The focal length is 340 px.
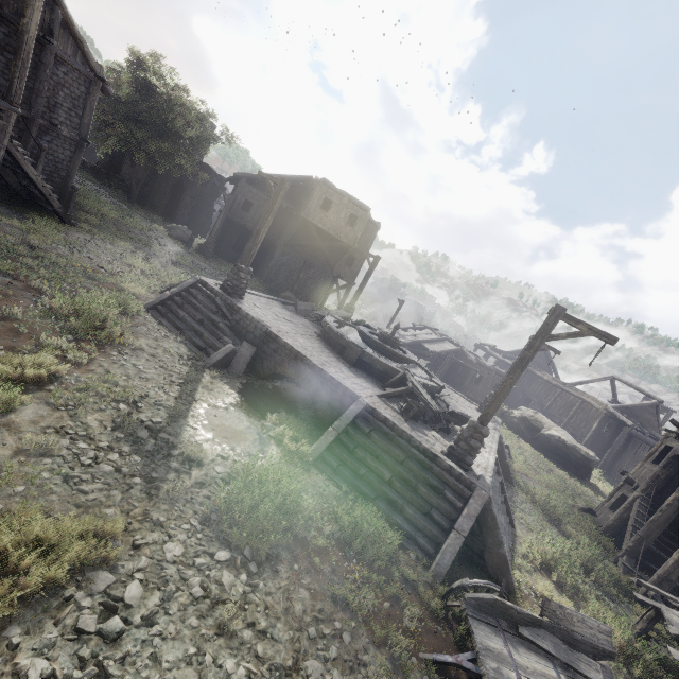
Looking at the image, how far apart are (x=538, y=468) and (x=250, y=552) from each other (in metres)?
19.7

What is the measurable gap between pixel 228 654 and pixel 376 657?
2187 millimetres

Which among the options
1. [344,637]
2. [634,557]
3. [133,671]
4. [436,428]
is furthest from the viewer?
[634,557]

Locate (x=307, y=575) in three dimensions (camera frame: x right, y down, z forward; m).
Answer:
(-0.52, 3.81, 5.48)

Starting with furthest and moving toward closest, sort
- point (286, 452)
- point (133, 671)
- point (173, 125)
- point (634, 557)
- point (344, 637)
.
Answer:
point (173, 125)
point (634, 557)
point (286, 452)
point (344, 637)
point (133, 671)

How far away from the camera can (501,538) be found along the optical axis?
7910mm

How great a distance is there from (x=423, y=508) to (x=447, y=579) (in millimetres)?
1393

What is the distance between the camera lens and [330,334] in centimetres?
1394

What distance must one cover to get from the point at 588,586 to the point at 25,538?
13492 millimetres

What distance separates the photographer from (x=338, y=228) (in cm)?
2666

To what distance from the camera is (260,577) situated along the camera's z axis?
5.04 metres

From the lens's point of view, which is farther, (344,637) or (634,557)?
(634,557)

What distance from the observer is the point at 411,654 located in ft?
17.0

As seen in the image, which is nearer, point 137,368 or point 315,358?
point 137,368

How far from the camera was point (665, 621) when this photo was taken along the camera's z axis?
26.1 feet

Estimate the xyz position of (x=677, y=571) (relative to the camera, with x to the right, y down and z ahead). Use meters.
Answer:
(10.06, 6.90, 10.11)

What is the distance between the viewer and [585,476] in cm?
2347

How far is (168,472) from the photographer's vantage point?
593cm

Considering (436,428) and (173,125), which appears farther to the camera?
(173,125)

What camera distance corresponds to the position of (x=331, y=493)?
7.75 m

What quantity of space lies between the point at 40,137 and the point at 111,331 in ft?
43.2

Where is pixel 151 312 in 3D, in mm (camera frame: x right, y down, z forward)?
(-6513, -936, 11742)

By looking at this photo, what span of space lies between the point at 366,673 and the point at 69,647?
11.8 feet
